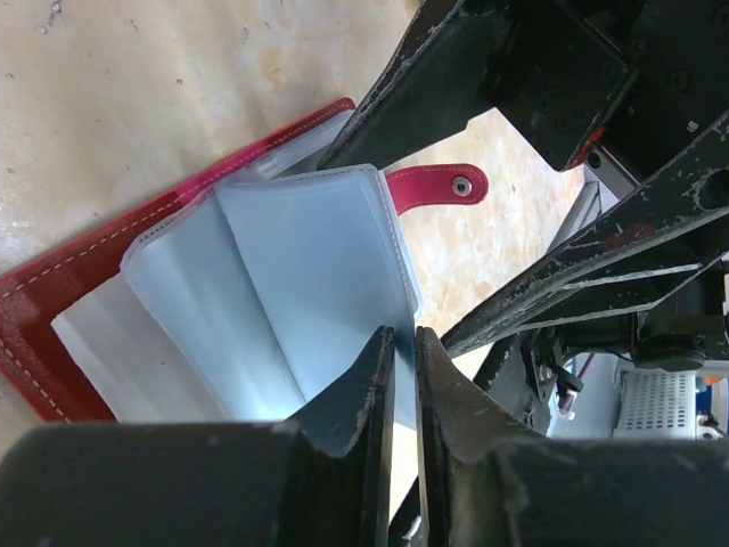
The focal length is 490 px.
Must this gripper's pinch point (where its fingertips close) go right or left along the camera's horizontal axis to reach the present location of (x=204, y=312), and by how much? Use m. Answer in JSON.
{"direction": "left", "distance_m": 0.060}

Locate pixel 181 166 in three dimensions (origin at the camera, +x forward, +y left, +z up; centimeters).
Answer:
(15.1, 5.4, 3.2)

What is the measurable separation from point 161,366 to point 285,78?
4.43 inches

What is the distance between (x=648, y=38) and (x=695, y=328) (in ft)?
1.030

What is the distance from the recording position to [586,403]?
0.584m

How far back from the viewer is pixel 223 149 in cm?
16.4

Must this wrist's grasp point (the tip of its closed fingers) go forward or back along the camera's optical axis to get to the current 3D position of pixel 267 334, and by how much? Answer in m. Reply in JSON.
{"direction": "forward", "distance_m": 0.025}

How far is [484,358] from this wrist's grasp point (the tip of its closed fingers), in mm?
213

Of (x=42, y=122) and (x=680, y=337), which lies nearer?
(x=42, y=122)

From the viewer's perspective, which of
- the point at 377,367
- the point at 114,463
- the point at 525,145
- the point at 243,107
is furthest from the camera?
the point at 525,145

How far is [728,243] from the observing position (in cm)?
12.3

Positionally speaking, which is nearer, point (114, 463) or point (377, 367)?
point (114, 463)

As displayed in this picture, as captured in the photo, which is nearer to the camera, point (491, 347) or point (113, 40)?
point (113, 40)

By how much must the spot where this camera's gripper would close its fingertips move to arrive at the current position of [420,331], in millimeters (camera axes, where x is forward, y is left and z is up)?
(-10, -4, 3)

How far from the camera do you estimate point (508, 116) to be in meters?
0.184

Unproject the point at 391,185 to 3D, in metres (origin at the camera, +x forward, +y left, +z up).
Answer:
(0.237, -0.013, 0.042)

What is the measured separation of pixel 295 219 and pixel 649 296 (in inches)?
4.45

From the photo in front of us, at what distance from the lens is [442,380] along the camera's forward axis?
0.326ft

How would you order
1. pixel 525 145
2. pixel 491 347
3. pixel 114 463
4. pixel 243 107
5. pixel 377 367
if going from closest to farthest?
pixel 114 463 → pixel 377 367 → pixel 243 107 → pixel 491 347 → pixel 525 145

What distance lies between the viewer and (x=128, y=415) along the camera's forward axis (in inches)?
5.33

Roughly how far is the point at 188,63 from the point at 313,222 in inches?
2.56

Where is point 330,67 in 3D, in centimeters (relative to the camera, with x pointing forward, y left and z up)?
(20.9, 1.4, 8.7)

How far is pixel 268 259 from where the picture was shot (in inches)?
6.05

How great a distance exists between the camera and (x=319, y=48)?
20.3 cm

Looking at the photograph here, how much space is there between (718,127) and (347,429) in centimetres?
9.6

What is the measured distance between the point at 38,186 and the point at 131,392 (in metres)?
0.056

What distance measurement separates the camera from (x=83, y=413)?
0.126 metres
